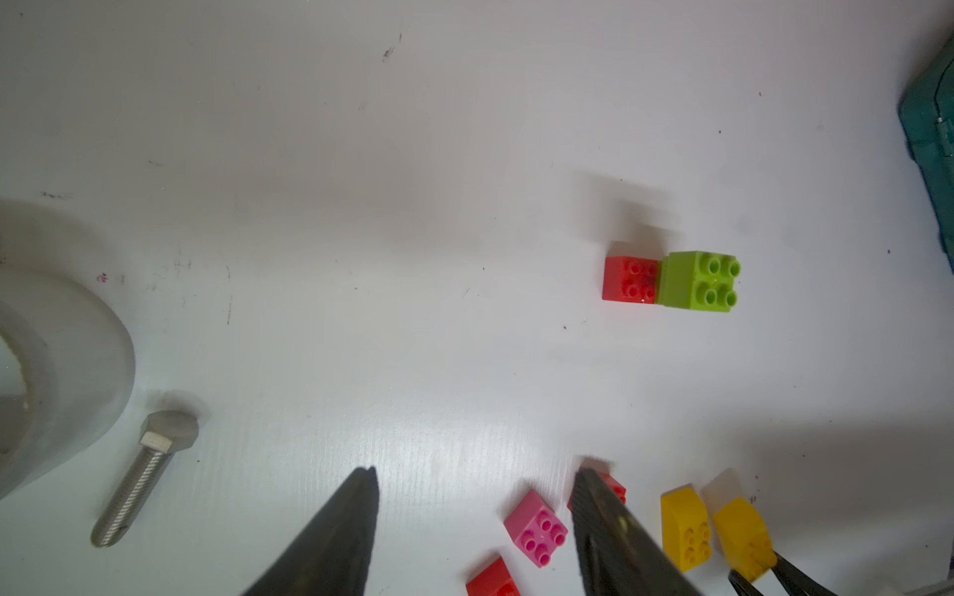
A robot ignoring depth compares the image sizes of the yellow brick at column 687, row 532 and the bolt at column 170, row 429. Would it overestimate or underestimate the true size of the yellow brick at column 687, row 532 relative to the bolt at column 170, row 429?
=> underestimate
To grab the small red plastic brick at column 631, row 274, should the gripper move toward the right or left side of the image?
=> right
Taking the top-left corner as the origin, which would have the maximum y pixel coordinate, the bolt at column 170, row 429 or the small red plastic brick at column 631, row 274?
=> the bolt
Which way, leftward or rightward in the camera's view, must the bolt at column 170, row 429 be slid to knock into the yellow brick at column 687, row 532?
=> rightward
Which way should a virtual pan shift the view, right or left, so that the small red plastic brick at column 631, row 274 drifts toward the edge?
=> left
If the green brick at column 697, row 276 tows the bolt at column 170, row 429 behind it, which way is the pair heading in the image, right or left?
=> right
